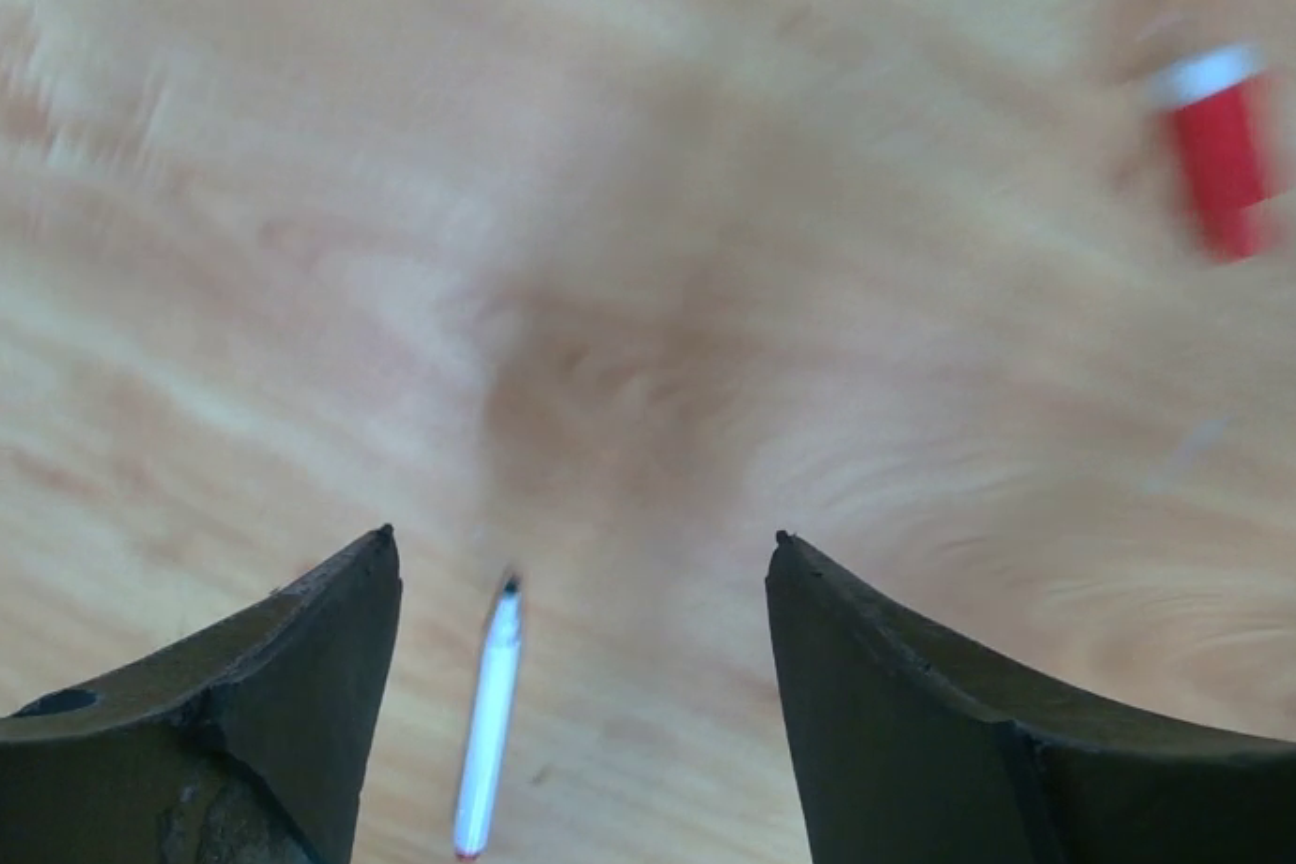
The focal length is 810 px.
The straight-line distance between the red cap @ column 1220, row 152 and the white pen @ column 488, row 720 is 21.0 centimeters.
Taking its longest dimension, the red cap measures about 4.3 centimeters.
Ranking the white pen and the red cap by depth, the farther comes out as the white pen.
